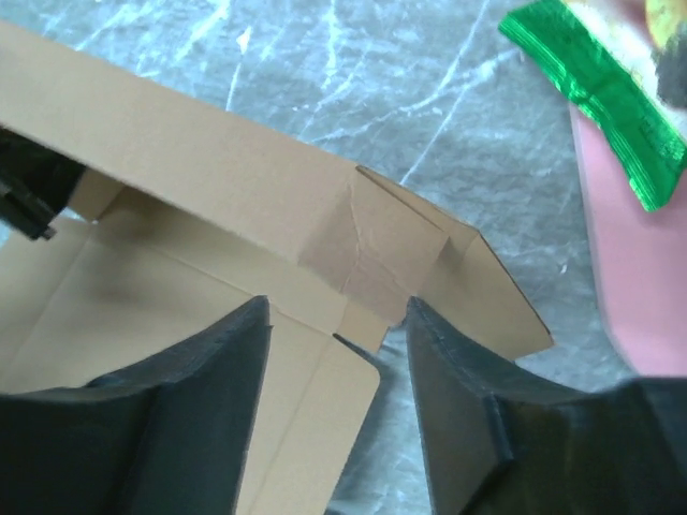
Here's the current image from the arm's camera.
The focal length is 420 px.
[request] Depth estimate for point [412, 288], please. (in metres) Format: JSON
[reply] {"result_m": 0.221}
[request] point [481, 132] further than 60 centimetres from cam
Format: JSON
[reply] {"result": false}
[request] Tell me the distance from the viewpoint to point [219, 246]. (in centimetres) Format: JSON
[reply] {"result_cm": 40.3}
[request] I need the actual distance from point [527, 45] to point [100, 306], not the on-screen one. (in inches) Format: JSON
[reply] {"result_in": 16.8}
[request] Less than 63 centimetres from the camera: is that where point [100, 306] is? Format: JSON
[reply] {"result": true}
